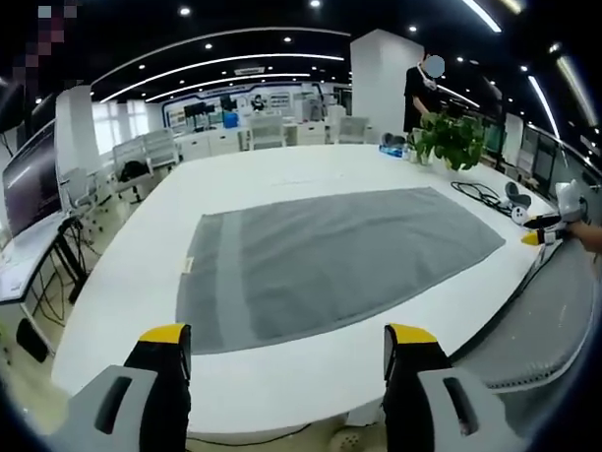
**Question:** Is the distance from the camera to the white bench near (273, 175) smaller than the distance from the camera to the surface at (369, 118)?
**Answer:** Yes.

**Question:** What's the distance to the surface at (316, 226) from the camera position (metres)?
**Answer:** The depth is 0.410 metres.

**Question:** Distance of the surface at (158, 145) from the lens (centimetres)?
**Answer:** About 214.1 centimetres from the camera.

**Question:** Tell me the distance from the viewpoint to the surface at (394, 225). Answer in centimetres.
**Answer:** I'd estimate 41.2 centimetres.

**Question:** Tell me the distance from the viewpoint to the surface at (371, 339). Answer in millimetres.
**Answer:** Somewhere near 205 millimetres.

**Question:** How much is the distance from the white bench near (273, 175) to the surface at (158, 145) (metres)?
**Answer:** My estimate is 2.469 metres.

